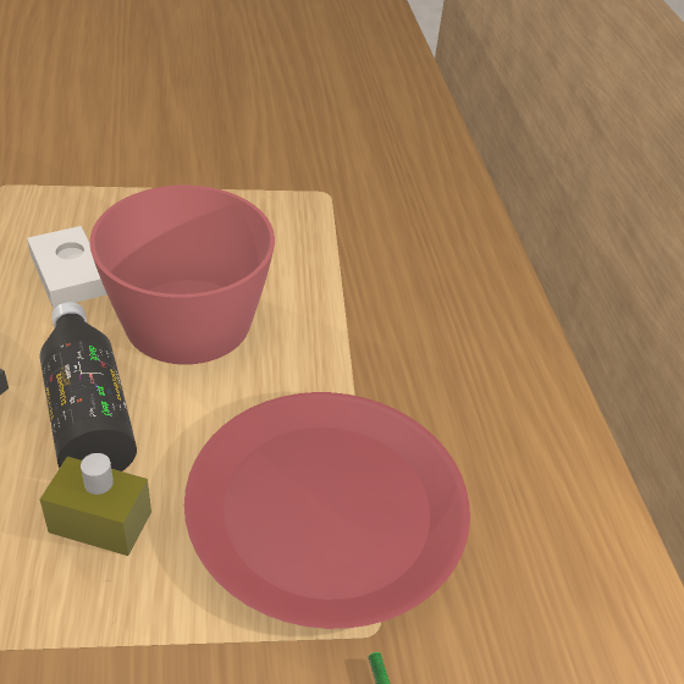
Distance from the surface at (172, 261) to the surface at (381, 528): 0.362m
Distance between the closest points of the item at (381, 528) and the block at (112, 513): 0.027m
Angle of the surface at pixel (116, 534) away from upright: 0°
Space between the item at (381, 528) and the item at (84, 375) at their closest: 0.046m
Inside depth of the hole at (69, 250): 0.007m
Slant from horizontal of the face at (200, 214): 79°
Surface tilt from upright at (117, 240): 11°
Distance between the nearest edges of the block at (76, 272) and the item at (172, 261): 0.021m
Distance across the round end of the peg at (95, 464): 0.022m
